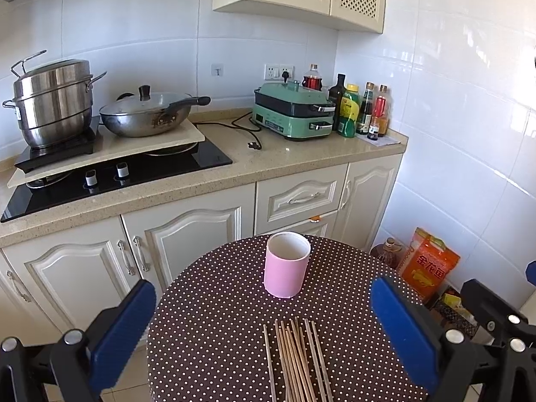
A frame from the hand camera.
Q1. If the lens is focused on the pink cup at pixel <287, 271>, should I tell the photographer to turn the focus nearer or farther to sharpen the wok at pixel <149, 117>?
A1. farther

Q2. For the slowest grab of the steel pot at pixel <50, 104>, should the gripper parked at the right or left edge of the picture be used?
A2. right

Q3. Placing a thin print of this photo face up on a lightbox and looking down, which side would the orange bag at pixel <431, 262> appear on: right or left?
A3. right

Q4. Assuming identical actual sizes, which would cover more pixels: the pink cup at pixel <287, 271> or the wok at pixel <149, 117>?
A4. the pink cup

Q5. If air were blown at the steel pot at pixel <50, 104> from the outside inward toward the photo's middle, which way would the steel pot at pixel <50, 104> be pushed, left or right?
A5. right

